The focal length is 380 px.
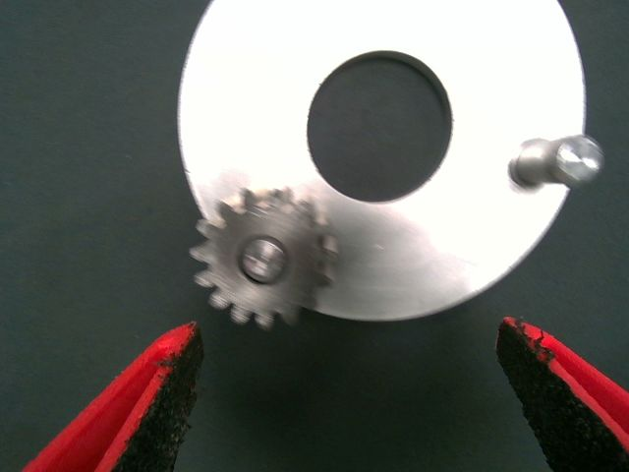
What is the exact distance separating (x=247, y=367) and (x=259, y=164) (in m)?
0.080

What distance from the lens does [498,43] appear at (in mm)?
125

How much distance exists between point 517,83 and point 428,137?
0.033 m

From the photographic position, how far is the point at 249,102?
13.1 cm

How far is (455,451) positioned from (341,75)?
6.11 inches

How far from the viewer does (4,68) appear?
0.447 feet

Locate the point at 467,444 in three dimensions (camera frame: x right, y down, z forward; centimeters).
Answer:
(6.2, 8.3, 15.5)

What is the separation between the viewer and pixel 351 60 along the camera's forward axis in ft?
0.427

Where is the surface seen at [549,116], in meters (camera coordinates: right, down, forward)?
(0.080, -0.044, 0.129)

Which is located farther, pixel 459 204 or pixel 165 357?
pixel 459 204

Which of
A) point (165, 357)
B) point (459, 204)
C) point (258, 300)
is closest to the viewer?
point (165, 357)

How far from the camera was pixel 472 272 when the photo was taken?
139mm

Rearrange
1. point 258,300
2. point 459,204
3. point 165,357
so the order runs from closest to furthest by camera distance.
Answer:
1. point 165,357
2. point 258,300
3. point 459,204

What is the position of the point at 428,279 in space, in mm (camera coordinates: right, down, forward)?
(41, 13, 140)

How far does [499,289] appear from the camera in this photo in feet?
0.466

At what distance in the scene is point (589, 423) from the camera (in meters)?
0.067

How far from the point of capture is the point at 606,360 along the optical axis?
146 millimetres

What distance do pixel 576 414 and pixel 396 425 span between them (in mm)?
96

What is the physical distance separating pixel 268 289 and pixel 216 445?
9.0 cm

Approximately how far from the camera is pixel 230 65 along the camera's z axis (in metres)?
0.129

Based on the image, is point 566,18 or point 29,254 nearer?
point 566,18

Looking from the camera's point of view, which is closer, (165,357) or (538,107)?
(165,357)

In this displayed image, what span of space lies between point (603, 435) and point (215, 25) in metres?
0.149
